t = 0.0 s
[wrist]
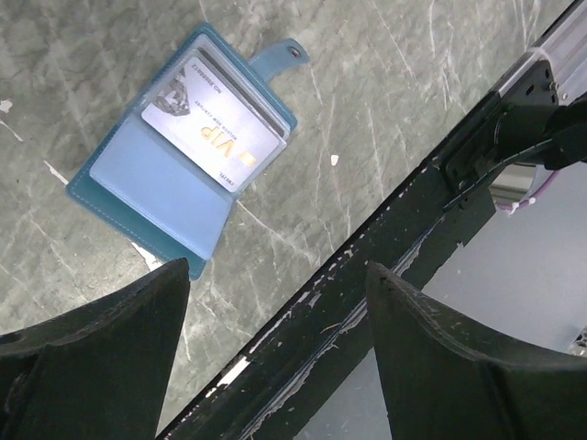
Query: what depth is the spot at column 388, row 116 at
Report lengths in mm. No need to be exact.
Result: Roughly 380mm.
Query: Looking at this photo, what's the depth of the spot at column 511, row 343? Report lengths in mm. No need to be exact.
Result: Its depth is about 76mm.
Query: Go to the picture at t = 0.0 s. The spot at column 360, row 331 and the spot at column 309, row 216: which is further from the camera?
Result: I think the spot at column 360, row 331.
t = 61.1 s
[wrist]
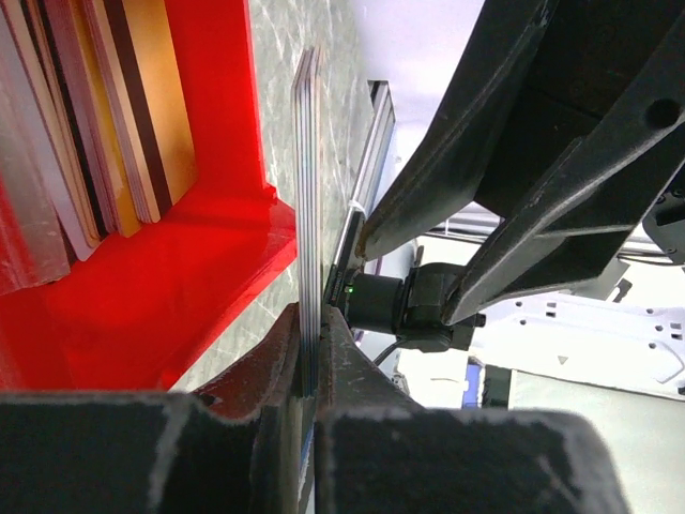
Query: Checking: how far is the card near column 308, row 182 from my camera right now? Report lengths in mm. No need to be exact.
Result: 98mm, roughly.
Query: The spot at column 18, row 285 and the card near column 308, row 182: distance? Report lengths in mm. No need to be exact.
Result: 57mm or so.
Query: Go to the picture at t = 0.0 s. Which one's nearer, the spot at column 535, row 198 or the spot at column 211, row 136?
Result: That's the spot at column 211, row 136.
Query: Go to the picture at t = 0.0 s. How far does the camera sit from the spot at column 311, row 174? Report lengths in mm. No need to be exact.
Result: Close to 352mm.
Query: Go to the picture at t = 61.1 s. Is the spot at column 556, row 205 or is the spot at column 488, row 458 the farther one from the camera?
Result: It's the spot at column 556, row 205.
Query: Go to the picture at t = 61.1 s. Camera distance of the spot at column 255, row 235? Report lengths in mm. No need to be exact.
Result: The camera is 198mm from the spot at column 255, row 235.
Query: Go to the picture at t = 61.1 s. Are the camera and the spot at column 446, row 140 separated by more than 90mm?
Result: Yes
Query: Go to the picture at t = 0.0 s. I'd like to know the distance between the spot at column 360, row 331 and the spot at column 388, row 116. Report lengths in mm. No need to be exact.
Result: About 220mm apart.
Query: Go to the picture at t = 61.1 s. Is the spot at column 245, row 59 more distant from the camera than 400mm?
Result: No
